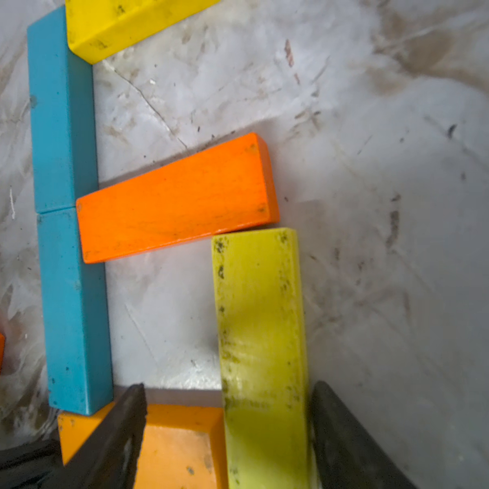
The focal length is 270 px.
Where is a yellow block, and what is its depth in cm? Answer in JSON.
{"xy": [108, 26], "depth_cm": 11.6}
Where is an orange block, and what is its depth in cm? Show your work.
Pixel: (211, 194)
Opposite edges: (166, 165), (184, 241)
Span in pixels = sqrt((184 - 166)^2 + (241 - 165)^2) = 78 px
Actual span: about 2.8 cm
Depth = focal length * actual span / span in pixels = 270 * 2.8 / 78 = 9.7 cm
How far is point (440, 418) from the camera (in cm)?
8.2
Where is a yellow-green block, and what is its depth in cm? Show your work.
Pixel: (257, 257)
Opposite edges: (220, 364), (306, 357)
Span in pixels = sqrt((306 - 220)^2 + (364 - 357)^2) = 86 px
Actual span: about 2.9 cm
Depth = focal length * actual span / span in pixels = 270 * 2.9 / 86 = 9.1 cm
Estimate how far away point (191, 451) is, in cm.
10.4
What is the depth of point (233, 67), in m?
0.11
